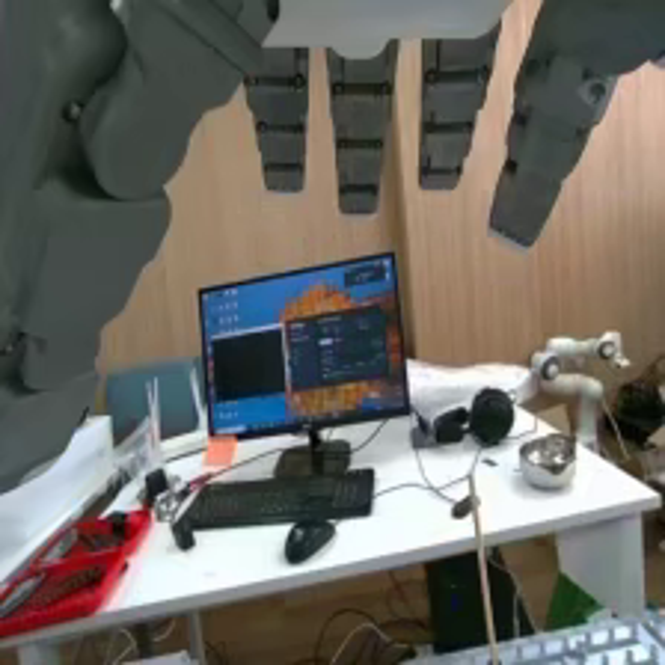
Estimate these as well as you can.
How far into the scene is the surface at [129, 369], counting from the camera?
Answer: Roughly 2578 mm
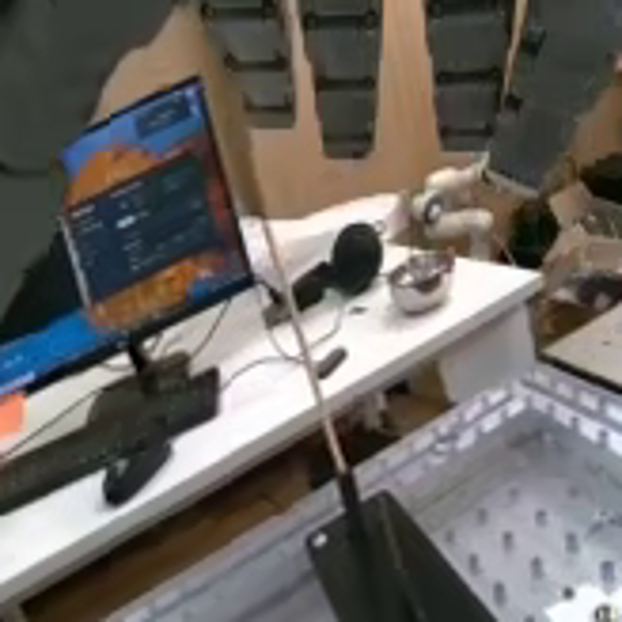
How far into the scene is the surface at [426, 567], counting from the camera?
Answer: Roughly 307 mm
